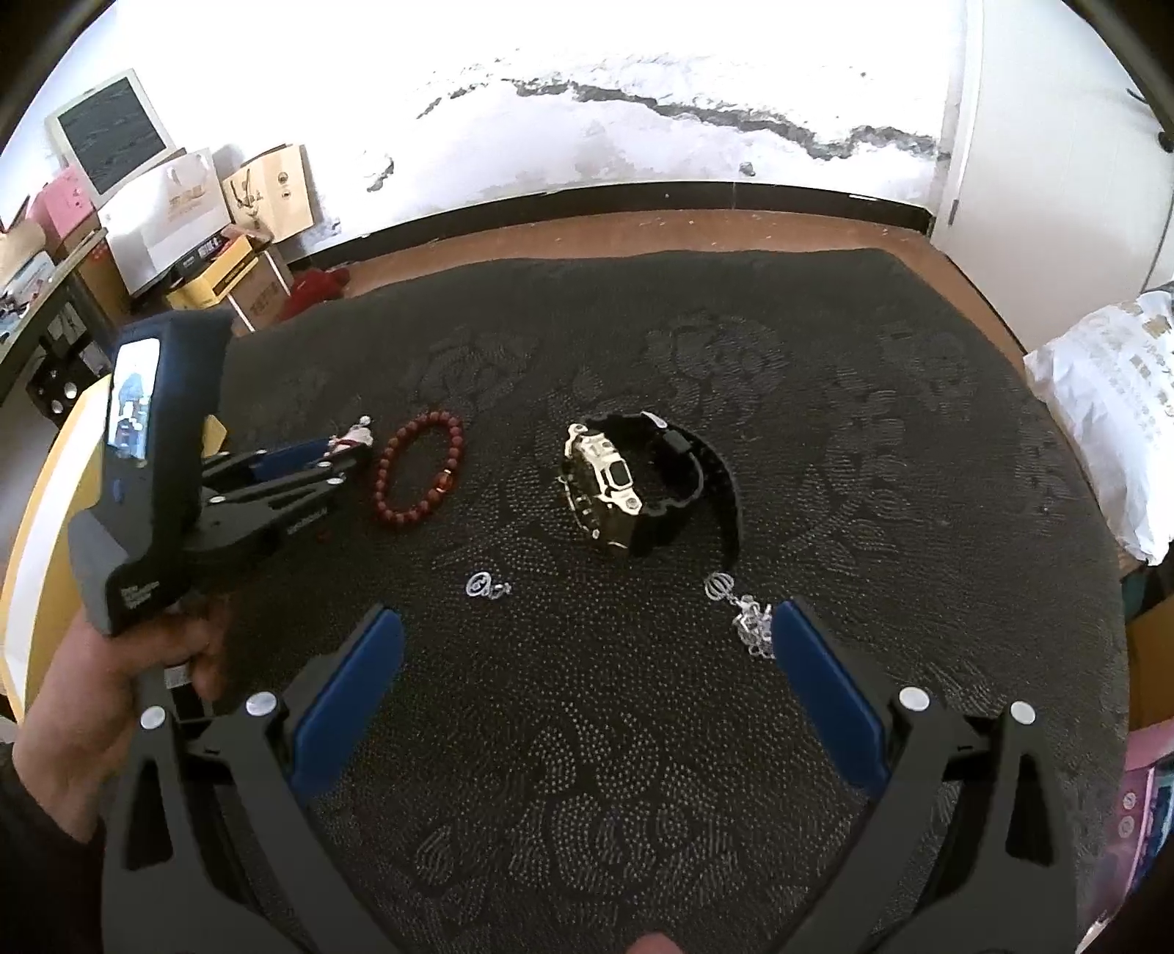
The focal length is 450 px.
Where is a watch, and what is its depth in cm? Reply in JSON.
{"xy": [621, 514], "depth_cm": 16.8}
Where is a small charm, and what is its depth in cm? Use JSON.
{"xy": [478, 584], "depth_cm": 19.6}
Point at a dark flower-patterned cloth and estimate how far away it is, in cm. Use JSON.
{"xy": [580, 766], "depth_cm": 15.0}
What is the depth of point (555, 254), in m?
1.190
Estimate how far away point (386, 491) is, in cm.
23.4
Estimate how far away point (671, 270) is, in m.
0.318
